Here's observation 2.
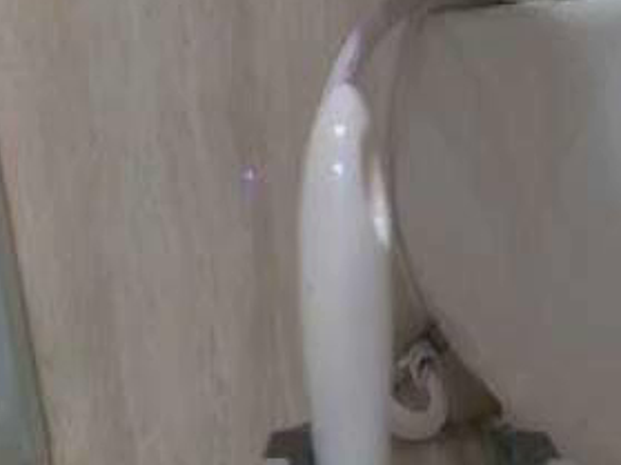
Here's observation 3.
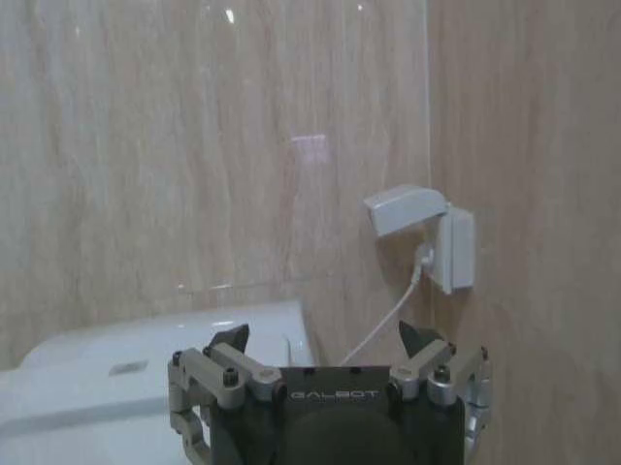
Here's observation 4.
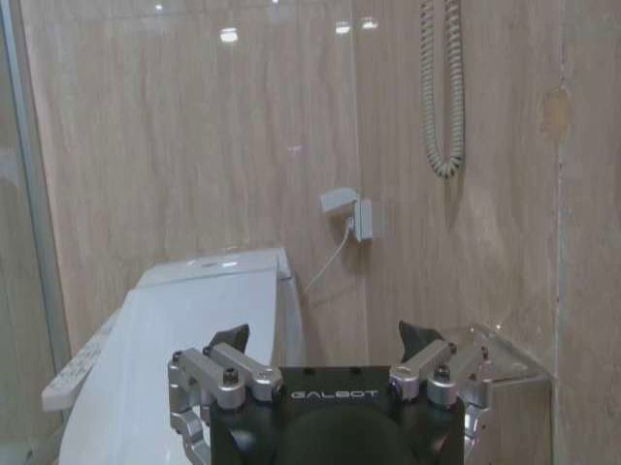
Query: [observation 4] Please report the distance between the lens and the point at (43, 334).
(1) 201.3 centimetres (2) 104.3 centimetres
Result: 2
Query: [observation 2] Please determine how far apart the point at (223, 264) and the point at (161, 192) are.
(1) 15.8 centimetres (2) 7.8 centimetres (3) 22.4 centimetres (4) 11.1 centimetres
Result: 2
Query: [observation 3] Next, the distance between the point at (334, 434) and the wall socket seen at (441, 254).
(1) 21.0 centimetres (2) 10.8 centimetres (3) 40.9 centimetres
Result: 3
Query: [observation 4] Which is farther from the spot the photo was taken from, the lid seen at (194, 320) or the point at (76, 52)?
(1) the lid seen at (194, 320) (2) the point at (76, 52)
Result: 2
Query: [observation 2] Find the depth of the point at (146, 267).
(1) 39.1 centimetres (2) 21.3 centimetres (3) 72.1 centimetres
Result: 3
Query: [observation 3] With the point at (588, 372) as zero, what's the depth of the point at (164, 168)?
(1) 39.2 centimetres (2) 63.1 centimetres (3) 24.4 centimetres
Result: 3
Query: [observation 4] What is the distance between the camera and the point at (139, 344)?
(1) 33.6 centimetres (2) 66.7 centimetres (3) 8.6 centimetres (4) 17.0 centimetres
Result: 2
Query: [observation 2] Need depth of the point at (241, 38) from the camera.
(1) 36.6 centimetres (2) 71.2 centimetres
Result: 2
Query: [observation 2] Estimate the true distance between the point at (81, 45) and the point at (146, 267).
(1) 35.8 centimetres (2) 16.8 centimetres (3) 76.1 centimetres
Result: 2
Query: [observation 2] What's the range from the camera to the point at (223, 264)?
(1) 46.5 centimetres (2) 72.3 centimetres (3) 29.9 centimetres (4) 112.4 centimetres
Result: 2
